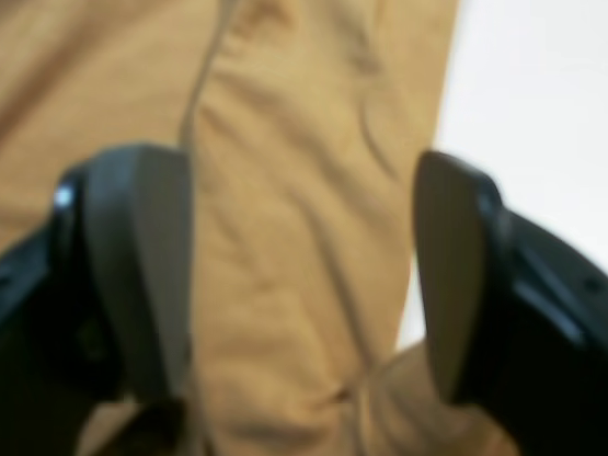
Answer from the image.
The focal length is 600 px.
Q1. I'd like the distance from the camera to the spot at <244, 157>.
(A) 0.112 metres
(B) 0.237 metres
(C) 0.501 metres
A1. B

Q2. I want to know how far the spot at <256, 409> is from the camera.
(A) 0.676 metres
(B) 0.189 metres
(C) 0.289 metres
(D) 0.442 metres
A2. B

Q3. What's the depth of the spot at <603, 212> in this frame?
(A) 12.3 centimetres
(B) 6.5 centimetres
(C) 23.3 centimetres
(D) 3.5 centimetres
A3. C

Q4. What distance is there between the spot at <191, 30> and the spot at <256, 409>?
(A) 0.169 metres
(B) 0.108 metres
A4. A

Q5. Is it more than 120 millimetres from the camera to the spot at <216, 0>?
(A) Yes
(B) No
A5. A

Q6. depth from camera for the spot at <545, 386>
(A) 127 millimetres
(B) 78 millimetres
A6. B

